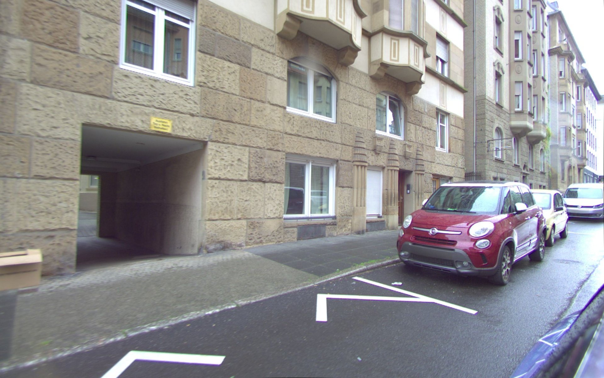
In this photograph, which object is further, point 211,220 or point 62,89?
point 211,220

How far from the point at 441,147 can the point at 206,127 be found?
11245mm

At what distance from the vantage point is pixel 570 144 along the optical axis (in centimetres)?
3047

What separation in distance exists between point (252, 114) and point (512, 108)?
1997 centimetres

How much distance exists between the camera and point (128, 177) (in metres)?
11.9

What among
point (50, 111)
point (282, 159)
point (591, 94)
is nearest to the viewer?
point (50, 111)

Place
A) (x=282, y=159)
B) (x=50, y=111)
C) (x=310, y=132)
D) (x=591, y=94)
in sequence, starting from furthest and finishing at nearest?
1. (x=591, y=94)
2. (x=310, y=132)
3. (x=282, y=159)
4. (x=50, y=111)

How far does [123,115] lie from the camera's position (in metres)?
5.54

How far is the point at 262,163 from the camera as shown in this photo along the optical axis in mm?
7449

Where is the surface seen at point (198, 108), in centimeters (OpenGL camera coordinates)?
(-204, 151, -643)

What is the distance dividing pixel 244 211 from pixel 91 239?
8.77 meters

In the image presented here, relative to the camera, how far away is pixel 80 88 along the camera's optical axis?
513 cm

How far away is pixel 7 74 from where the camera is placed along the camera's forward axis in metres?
4.57

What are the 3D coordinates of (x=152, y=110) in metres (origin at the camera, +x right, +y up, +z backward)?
(-2.73, 1.35, -5.84)

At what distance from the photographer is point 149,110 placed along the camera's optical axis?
5.83 m

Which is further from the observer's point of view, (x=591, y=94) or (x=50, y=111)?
(x=591, y=94)

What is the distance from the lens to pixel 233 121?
22.8ft

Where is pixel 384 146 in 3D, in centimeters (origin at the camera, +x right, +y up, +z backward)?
(299, 130, -1076)

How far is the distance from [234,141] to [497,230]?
206 inches

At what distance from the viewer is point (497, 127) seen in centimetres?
1862

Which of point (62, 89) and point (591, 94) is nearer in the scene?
point (62, 89)

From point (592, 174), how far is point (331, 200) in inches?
2059

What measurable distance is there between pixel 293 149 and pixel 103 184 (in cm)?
976
